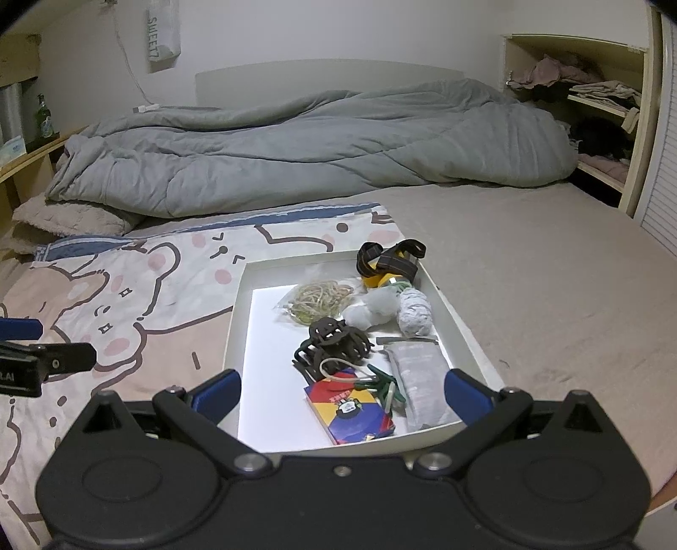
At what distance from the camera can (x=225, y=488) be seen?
0.047 m

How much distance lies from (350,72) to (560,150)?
2.875 feet

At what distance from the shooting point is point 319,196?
2.646 feet

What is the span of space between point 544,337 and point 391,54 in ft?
4.126

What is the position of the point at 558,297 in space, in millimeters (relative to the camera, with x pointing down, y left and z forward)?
(7, -391, 482)

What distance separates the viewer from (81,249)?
1.953ft

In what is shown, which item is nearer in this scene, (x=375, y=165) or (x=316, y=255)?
(x=316, y=255)

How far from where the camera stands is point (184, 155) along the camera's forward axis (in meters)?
0.795

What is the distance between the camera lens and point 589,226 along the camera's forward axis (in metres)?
0.705

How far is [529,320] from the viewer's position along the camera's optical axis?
0.445 m

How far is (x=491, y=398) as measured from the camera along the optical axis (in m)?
0.087

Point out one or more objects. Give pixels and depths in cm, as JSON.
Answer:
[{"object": "yellow headlamp", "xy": [387, 262], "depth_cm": 44.9}, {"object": "white tray", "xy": [241, 305], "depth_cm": 43.7}, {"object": "colourful card box", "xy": [349, 406], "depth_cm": 31.2}, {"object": "grey pouch", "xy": [417, 372], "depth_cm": 33.7}, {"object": "dark hair clip", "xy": [334, 343], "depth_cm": 34.6}]

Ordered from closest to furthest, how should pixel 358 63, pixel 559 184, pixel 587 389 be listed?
1. pixel 587 389
2. pixel 559 184
3. pixel 358 63

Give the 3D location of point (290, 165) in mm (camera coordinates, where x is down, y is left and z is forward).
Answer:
(-344, 145, 786)

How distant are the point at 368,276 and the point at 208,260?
1.046 ft

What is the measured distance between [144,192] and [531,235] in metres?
0.993

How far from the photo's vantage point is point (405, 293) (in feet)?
1.392

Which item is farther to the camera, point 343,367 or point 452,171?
point 452,171
